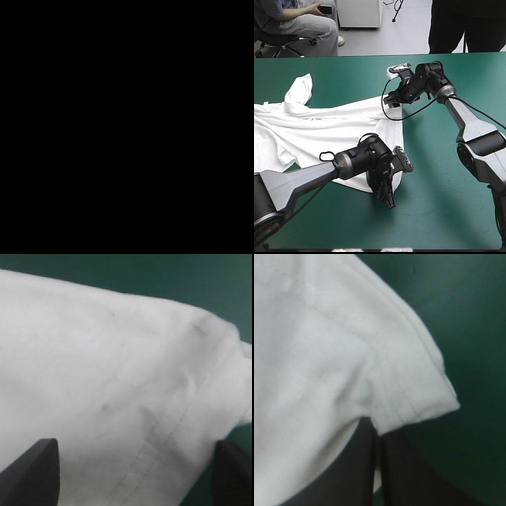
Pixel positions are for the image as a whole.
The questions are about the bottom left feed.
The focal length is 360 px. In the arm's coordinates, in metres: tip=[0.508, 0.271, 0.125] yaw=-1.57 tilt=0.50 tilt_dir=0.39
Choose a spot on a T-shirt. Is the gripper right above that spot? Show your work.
T-shirt: pixel (83, 374)
Where the gripper would land: (150, 453)
Gap right in the image: about -0.026 m
Gap up in the image: about 0.033 m
Image right, in the arm's axes = (cos(yaw), sin(yaw)) = (cos(-1.57), sin(-1.57)) = (0.001, -1.000)
Image up, in the arm's axes = (-sin(yaw), cos(yaw)) = (1.000, 0.001)
Move = gap right * image right + gap up * image up = -0.026 * (0.001, -1.000) + 0.033 * (1.000, 0.001) = (0.033, 0.026) m
New position = tip + move = (0.508, 0.271) + (0.033, 0.026) = (0.541, 0.297) m
Length of the move = sqrt(0.033^2 + 0.026^2) = 0.042 m
Lined up (within 0.02 m)? 0.042 >= 0.02, so no
